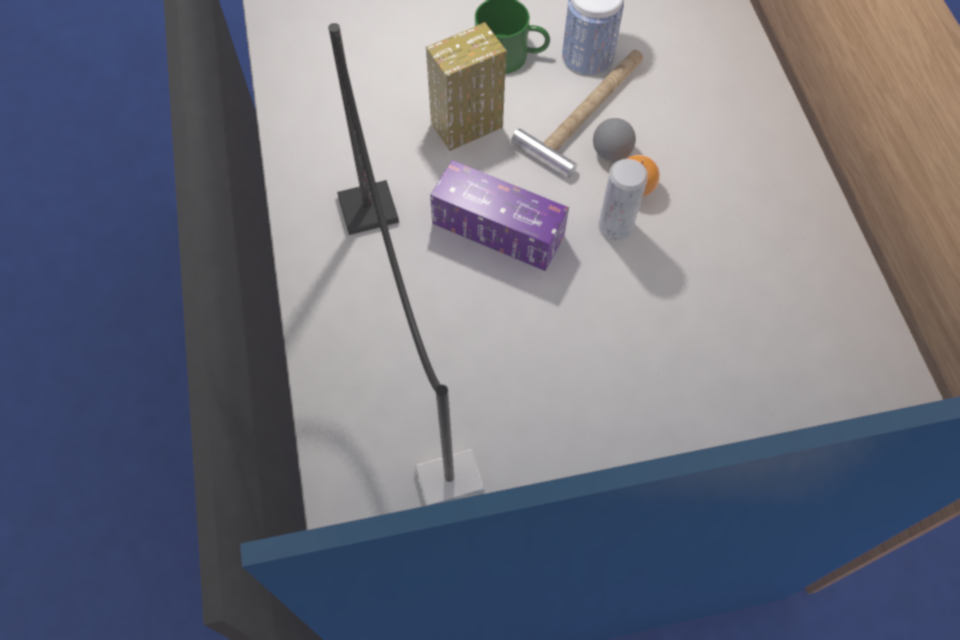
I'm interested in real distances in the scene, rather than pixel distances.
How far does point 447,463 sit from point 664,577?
1.451 feet

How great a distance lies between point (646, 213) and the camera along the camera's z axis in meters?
1.351

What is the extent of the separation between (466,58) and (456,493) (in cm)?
61.2

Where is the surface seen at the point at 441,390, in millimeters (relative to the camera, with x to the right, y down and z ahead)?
(-39, 71, 886)

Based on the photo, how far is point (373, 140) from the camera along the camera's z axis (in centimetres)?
141.4

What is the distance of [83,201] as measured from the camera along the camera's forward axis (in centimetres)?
241.6

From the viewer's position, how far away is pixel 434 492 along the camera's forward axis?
3.722 feet

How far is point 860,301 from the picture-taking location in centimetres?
128.3

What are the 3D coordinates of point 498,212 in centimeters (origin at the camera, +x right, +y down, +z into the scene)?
(2.6, -15.3, 126.0)

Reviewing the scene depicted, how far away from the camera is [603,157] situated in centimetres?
137.1

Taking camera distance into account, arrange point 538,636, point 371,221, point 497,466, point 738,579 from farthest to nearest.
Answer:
point 538,636 → point 738,579 → point 371,221 → point 497,466

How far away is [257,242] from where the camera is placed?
1757 millimetres

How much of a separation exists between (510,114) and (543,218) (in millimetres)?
268

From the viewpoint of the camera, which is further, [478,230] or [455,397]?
[478,230]

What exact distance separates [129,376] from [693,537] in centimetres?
157.8

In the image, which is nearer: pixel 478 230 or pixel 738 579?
pixel 478 230

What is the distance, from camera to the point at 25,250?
92.24 inches

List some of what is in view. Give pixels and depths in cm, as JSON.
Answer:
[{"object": "box", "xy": [498, 215], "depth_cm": 125.8}, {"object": "mug", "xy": [510, 23], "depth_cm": 148.8}]
